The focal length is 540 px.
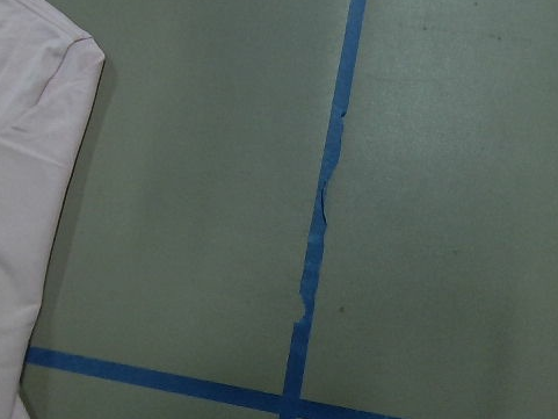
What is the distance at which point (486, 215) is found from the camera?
0.32 metres

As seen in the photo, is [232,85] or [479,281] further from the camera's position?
[232,85]

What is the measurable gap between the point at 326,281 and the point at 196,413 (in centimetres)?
10.5

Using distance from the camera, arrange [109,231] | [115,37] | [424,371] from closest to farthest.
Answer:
[424,371] → [109,231] → [115,37]

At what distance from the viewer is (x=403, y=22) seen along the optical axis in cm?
35.1

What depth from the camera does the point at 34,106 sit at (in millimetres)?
353

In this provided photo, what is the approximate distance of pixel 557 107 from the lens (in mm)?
332

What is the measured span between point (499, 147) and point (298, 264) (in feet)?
0.47

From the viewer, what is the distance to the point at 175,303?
1.050 ft

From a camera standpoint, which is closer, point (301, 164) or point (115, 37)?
point (301, 164)

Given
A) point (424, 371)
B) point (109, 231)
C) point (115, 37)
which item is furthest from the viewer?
point (115, 37)

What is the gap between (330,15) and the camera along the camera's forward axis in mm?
355

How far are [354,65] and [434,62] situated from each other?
0.05m

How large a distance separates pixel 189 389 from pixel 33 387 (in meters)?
0.09

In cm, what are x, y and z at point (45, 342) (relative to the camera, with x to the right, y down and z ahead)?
(-13.9, 7.9, 32.0)

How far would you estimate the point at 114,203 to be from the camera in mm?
336

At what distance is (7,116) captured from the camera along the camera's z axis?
35.3 cm

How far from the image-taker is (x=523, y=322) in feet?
1.00

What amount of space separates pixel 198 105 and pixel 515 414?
0.853 ft

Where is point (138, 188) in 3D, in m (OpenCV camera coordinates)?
(-0.089, -0.013, 0.337)

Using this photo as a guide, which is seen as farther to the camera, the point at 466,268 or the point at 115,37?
the point at 115,37

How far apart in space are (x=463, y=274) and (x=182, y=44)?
0.758 feet

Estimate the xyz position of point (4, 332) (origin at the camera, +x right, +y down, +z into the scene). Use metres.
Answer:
(-0.163, 0.073, 0.317)
